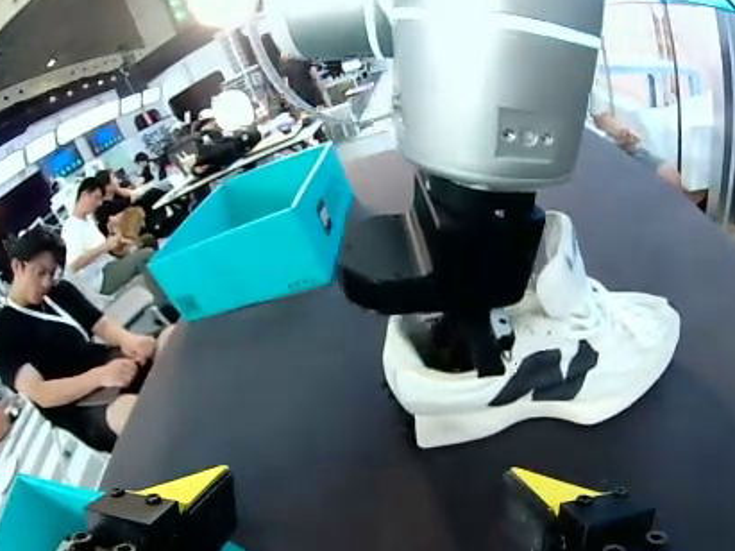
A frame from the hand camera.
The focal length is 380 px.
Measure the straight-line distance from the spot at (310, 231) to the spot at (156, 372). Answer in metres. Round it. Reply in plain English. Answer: Straight-line distance, the spot at (310, 231) to the spot at (156, 372): 0.35 metres.
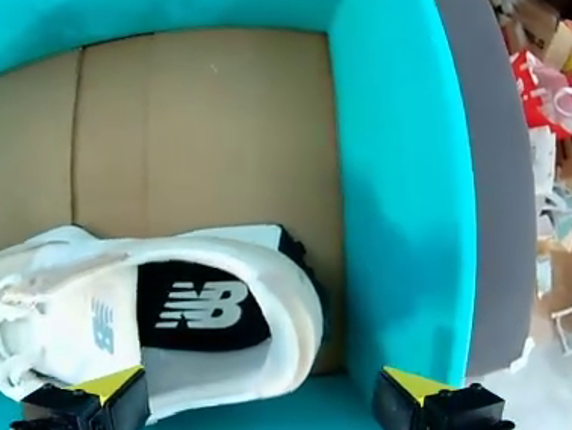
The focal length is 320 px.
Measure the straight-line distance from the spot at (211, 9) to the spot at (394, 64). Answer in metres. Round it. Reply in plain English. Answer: Straight-line distance, the spot at (211, 9) to the spot at (394, 64): 0.15 metres.
